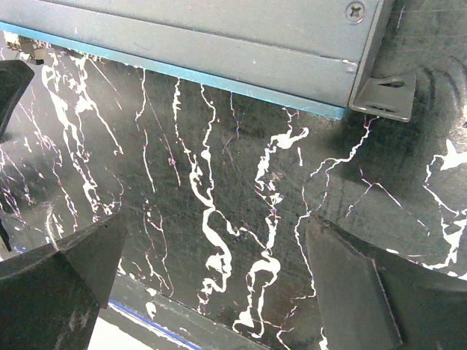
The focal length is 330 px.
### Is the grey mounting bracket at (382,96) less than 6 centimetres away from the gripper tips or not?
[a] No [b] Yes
a

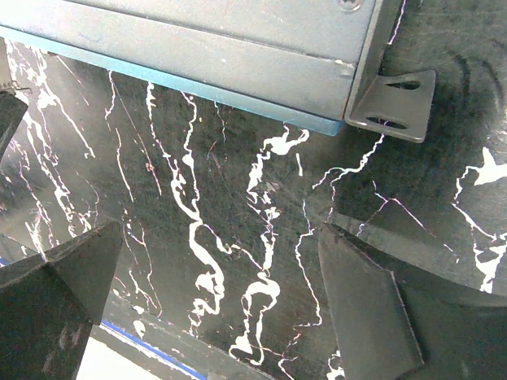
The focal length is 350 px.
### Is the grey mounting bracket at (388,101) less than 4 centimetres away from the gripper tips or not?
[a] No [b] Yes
a

